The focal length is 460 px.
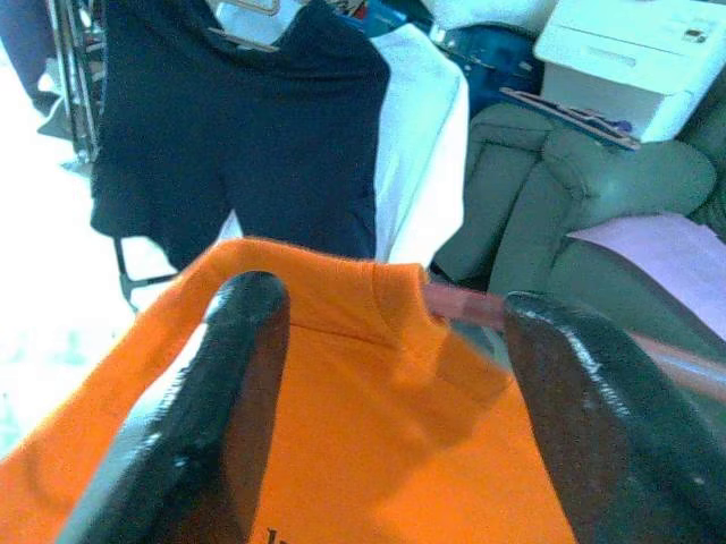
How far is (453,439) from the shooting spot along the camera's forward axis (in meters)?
0.134

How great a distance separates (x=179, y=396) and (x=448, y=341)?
8.2 cm

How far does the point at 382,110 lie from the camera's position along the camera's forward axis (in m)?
0.656

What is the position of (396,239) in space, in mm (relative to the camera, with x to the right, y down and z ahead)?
(45, -47, 737)

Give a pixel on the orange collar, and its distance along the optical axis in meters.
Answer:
(393,305), 0.129 meters

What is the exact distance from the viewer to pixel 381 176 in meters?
0.692

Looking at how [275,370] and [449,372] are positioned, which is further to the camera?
[449,372]

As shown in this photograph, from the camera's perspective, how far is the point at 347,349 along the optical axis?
0.138 m

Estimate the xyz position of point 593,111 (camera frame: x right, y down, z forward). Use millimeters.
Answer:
(564, -394, 1144)

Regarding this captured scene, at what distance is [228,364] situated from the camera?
6.5cm

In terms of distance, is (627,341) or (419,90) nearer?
(627,341)

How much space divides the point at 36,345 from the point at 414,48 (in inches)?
35.59

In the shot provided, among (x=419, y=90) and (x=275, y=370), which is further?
(x=419, y=90)

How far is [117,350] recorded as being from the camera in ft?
0.456

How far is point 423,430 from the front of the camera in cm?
13.6

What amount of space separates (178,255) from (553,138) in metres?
0.826

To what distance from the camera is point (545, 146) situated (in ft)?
3.434

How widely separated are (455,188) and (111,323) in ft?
2.574
